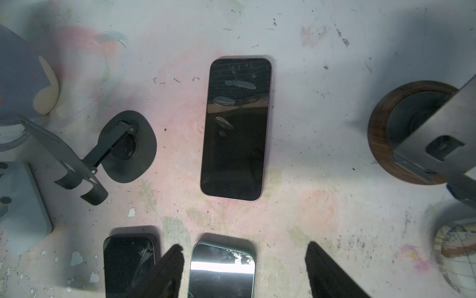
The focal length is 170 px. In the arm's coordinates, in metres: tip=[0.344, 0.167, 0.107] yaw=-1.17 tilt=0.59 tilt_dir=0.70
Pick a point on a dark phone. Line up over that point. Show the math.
Dark phone: at (240, 78)
Going straight down, the gripper lands at: (255, 212)
Offset right in the picture ≈ -0.014 m
Offset up in the picture ≈ 0.138 m
Picture right, in the arm's axes = (cos(yaw), sin(yaw)) = (cos(-1.17), sin(-1.17)) = (0.390, -0.921)
Picture up, in the arm's axes = (-sin(yaw), cos(yaw)) = (0.921, 0.390)
Move = offset right · picture right + offset up · picture up = -0.014 · (0.390, -0.921) + 0.138 · (0.921, 0.390) = (0.122, 0.067) m
New position = tip + move = (0.344, 0.167) + (0.122, 0.067) = (0.466, 0.234) m
Distance to move = √(0.122² + 0.067²) = 0.139 m
Lined up before moving (within 0.02 m)? 0.139 ≥ 0.02, so no
